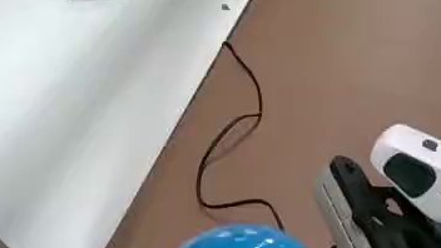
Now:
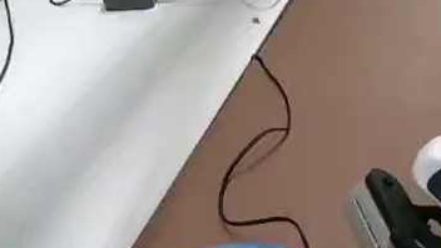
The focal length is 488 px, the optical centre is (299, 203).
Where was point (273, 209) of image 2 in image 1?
[248, 193]
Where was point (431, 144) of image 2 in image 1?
[387, 133]
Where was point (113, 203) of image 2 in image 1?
[94, 190]
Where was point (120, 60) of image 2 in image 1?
[93, 49]
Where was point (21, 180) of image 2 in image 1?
[2, 170]
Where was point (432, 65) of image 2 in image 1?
[395, 50]
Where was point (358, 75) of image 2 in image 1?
[326, 61]
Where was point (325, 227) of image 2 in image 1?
[297, 207]
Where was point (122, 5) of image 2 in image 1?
out of view
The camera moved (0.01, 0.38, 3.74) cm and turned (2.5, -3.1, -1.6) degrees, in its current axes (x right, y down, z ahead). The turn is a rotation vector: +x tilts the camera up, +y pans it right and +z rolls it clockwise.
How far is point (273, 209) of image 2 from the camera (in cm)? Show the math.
Same point in image 1: (248, 193)
Lens distortion: small
Corrected for the turn = (248, 193) rotated by (-2.5, 3.1, 1.6) degrees = (275, 213)
Disparity in y = 213 - 209 = 4 px, too small to triangulate
Depth by eye ≈ 54.8 cm
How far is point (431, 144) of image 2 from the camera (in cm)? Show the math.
Same point in image 1: (387, 133)
Lens distortion: small
Corrected for the turn = (387, 133) rotated by (-2.5, 3.1, 1.6) degrees = (416, 157)
Disparity in x = 416 - 431 = -15 px
Pixels from centre = 416 - 299 = 117 px
Depth = (focal length × move right - pixels from centre × move ahead) / disparity = (488 × 0.01 - 117 × 3.74) / (-15) = (4.88 - 437.58) / (-15) = -432.7 / (-15) = 28.8 cm
